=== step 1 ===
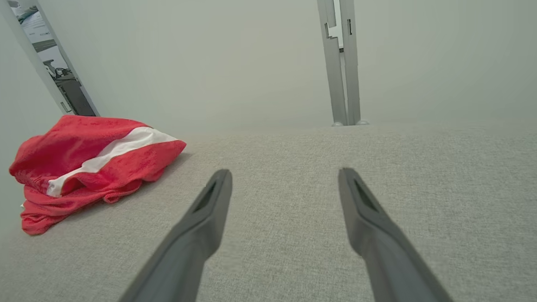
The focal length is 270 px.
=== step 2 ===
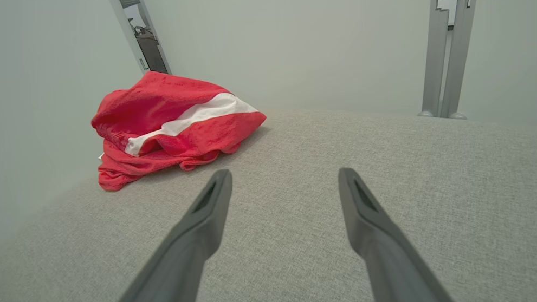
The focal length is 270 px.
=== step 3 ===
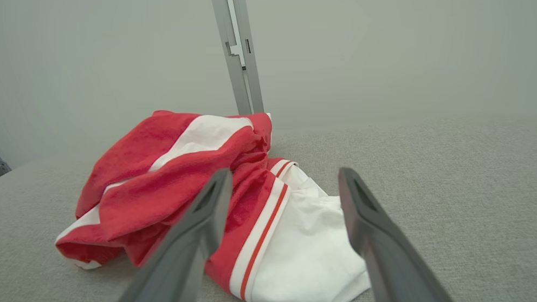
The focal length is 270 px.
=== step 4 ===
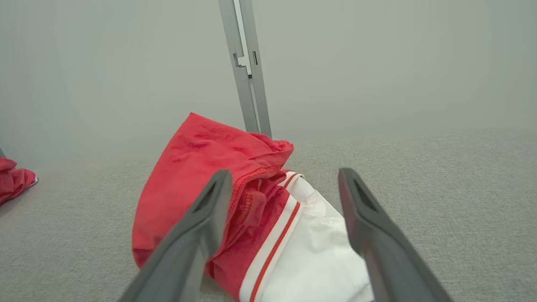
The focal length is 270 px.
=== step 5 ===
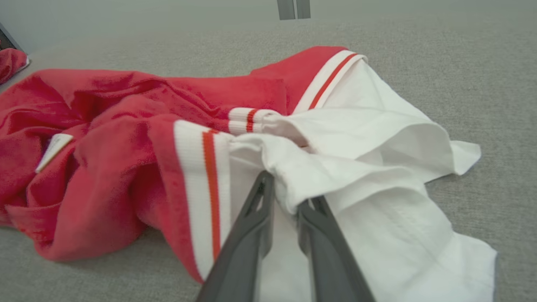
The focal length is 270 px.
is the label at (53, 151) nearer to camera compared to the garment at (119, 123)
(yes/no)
no
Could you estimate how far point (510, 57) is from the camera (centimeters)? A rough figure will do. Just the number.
22
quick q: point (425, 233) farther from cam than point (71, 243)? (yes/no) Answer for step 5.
no
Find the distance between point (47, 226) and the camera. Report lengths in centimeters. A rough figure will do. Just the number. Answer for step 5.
15
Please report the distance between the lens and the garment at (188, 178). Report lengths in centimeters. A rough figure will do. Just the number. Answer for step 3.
20
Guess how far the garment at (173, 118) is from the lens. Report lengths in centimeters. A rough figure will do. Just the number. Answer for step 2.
38
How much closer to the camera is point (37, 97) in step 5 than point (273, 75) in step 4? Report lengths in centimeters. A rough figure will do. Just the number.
56
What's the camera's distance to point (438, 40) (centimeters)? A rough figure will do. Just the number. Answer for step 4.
63
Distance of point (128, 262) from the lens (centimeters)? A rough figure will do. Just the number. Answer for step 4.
28
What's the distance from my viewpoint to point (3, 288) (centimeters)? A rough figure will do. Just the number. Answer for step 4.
28
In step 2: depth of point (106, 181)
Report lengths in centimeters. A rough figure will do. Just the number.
38
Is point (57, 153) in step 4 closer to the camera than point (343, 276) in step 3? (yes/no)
no
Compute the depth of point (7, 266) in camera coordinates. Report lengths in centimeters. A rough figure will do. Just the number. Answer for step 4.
30
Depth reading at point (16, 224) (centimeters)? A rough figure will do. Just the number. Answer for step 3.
35
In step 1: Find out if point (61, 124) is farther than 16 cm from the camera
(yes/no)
yes
